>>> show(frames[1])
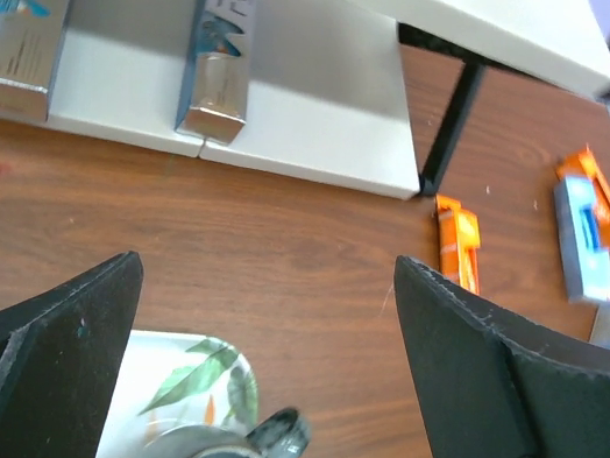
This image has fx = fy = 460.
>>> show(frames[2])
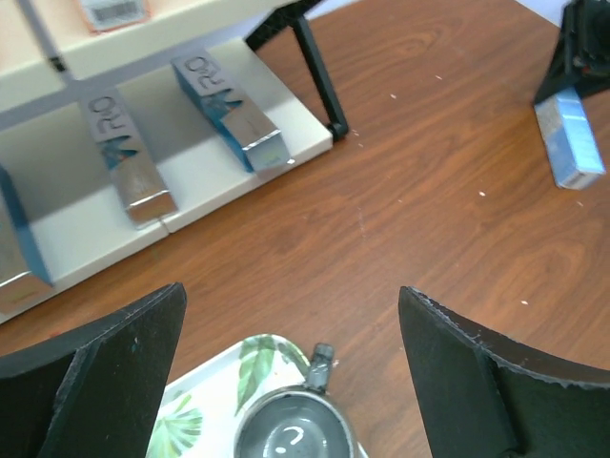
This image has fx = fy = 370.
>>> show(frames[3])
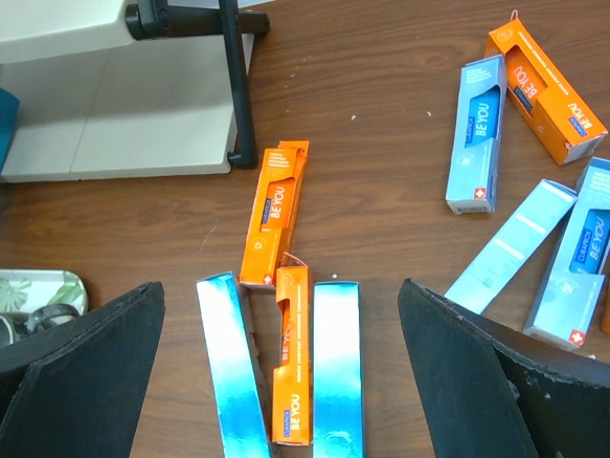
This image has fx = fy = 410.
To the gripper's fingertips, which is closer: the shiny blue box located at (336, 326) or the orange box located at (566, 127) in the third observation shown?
the shiny blue box
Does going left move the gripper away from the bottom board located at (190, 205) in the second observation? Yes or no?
no
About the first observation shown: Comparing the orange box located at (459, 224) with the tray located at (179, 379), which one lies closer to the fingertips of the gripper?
the tray
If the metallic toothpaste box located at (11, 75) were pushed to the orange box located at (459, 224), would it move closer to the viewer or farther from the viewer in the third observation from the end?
farther
